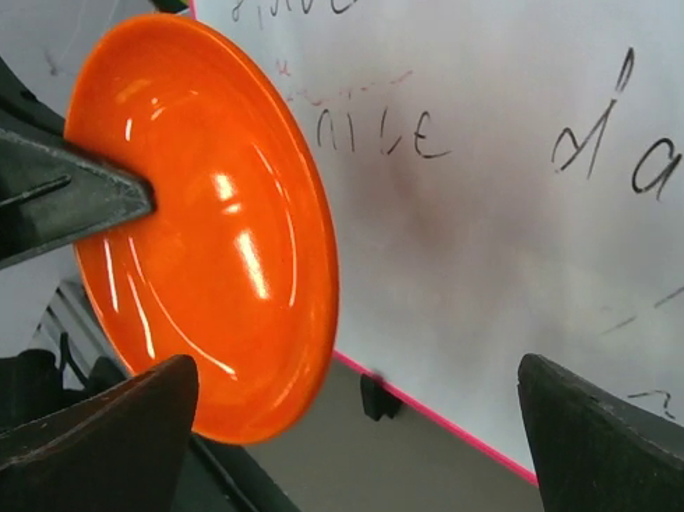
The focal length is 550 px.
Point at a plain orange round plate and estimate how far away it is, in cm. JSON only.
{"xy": [224, 279], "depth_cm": 20.8}
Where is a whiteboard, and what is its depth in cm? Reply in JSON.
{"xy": [564, 147], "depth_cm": 19.8}
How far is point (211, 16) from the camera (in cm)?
34.8
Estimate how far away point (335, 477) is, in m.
0.382
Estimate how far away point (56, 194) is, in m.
0.218
